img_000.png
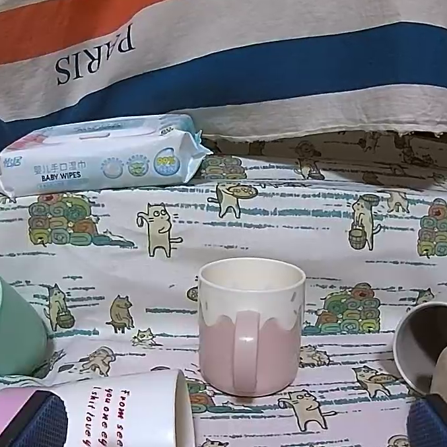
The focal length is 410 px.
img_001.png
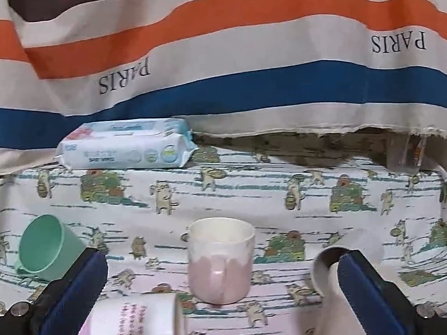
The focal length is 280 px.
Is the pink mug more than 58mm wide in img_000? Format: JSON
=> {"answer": true}
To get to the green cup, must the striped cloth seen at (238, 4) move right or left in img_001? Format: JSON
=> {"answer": "left"}
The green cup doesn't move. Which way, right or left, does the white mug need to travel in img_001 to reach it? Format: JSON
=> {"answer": "left"}
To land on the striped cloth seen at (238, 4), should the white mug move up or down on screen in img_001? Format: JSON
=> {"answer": "up"}
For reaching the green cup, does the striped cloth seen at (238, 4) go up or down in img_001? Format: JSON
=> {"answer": "down"}
